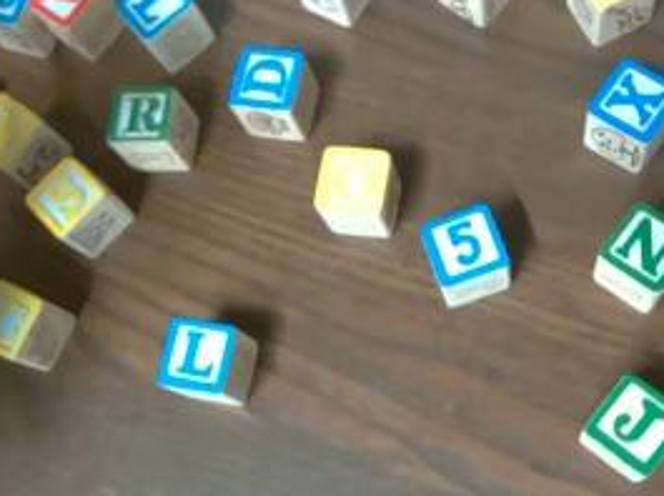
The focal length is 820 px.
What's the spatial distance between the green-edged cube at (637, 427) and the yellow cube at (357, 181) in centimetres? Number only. 15.6
